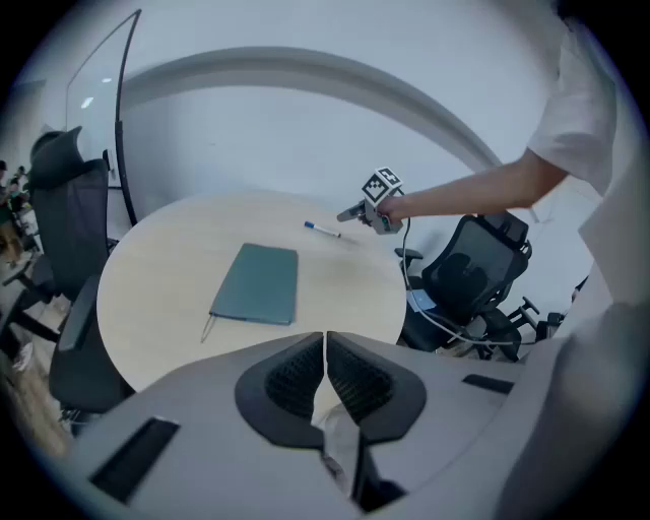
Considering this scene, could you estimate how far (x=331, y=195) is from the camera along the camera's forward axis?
1.035m

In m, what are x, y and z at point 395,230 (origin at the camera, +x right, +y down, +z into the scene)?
(0.196, -0.082, 0.411)

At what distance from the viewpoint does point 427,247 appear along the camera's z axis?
1.399m

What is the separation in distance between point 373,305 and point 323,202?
843 mm

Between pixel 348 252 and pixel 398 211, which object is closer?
pixel 398 211

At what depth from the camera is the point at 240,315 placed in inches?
12.14

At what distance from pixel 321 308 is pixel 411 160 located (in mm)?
1196

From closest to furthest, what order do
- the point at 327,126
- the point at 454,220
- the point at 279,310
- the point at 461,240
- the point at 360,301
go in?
the point at 279,310 → the point at 360,301 → the point at 327,126 → the point at 461,240 → the point at 454,220

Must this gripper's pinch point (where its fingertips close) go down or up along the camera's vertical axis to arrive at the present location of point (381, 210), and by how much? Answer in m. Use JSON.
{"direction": "up", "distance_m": 0.183}

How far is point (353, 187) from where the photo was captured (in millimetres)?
1017

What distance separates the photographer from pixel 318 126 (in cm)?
77.4

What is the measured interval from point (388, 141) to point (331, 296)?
107.6 centimetres

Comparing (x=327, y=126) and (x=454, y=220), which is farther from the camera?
(x=454, y=220)

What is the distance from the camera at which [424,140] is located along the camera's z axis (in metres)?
0.843

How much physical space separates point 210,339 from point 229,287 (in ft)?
0.476

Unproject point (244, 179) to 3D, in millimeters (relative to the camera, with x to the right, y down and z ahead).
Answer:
(-561, -542, 901)

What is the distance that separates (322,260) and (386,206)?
29.2 centimetres

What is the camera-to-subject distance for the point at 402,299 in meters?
0.474

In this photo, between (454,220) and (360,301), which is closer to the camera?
(360,301)

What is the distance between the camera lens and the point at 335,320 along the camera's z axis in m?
0.362

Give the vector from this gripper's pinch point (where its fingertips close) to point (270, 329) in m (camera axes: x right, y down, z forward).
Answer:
(-0.130, 0.102, 0.196)

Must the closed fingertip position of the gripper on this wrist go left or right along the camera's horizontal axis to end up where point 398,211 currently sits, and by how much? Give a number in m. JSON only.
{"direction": "right", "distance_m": 0.180}

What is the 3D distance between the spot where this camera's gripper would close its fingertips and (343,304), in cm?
31.5

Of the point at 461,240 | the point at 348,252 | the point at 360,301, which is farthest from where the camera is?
the point at 461,240

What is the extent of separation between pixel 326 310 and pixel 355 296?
0.365 feet

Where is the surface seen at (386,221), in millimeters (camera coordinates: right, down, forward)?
(164, -101, 399)

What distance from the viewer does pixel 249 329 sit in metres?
0.295
